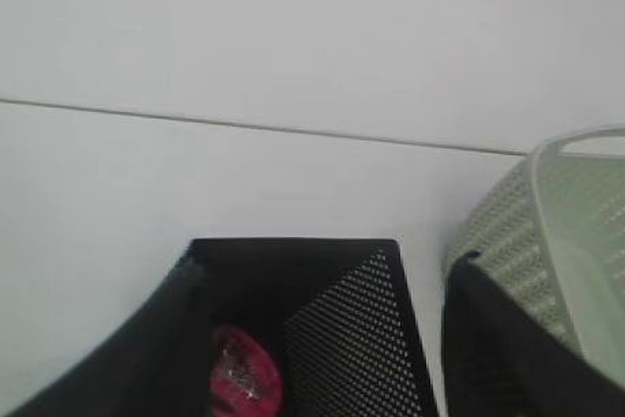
Query: To aim at the pink pencil sharpener seen at [245, 380], where should the TCP go, across and up or down? (Unit: millimeters) Spell it out.
Result: Thirty-one millimetres to the left, then one hundred fourteen millimetres down
Query: Checking: how far is the pink pencil sharpener seen at [245, 380] from my camera right now? (Unit: millimeters) Spell it out.
Result: Two hundred sixty-eight millimetres
